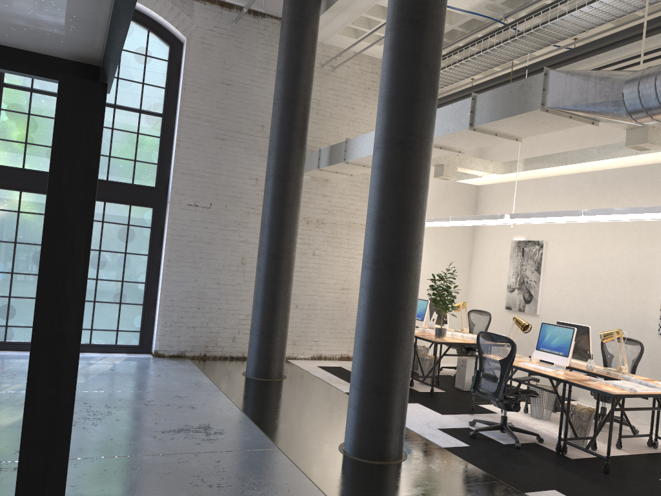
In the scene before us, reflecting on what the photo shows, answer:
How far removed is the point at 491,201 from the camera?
10.4m

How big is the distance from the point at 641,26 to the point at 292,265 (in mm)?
4939

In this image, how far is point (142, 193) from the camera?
8518 millimetres

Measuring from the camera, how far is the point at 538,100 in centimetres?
453

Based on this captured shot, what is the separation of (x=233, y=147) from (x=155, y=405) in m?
4.36

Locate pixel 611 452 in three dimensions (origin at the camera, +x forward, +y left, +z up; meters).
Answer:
(5.83, -2.86, -1.99)

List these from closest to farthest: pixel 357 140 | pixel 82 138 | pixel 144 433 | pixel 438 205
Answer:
pixel 82 138, pixel 144 433, pixel 357 140, pixel 438 205

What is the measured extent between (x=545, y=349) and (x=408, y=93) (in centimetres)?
331

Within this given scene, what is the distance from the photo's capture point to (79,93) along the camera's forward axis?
201 cm

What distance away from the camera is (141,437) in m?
4.87

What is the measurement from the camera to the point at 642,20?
7.53 m

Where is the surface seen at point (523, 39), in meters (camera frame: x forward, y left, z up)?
(7.06, -2.38, 2.68)

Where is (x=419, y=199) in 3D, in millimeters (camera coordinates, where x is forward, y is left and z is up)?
(4928, -770, 490)

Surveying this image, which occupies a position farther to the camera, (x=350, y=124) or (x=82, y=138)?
(x=350, y=124)

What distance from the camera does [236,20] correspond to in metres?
8.59

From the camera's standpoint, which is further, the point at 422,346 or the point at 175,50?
the point at 422,346

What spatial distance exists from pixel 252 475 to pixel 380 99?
3283mm

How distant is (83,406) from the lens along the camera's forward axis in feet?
18.4

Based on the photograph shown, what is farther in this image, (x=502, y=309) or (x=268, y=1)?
(x=502, y=309)

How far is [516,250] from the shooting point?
9660mm

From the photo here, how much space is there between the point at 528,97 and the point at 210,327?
231 inches

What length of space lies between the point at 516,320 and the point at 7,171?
6922 mm

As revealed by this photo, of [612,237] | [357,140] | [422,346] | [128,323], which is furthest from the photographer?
[422,346]
